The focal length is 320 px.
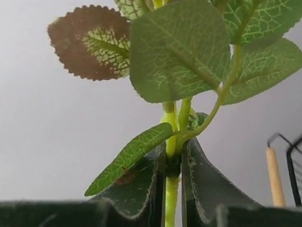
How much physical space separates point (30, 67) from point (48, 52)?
49 mm

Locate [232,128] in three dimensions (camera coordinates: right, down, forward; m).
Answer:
(0.186, 0.034, 0.722)

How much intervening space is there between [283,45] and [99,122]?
0.62m

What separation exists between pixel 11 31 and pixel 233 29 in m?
0.65

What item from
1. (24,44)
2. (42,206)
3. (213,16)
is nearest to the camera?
(42,206)

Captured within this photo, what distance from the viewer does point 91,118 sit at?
700 millimetres

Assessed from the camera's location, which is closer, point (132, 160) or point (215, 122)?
point (132, 160)

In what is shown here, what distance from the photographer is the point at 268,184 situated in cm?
74.3

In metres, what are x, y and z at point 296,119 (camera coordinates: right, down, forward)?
(0.347, 0.015, 0.733)

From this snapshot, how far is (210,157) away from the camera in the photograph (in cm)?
72.5

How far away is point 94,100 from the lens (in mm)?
695

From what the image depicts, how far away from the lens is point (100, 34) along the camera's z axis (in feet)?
0.30

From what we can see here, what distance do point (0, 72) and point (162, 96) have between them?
65.5cm

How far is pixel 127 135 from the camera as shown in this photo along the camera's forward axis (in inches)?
27.79

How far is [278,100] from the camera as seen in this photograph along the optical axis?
0.72 m

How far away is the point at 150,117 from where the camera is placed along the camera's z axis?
2.309 feet

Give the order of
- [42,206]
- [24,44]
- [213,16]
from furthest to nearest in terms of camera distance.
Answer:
[24,44] > [213,16] > [42,206]

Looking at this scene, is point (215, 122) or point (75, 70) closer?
point (75, 70)

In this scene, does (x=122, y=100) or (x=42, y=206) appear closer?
(x=42, y=206)

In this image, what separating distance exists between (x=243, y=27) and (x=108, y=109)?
60.8 cm

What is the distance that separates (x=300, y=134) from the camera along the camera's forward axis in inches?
29.03

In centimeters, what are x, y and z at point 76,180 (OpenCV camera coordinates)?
(-15.9, 14.2, 71.7)
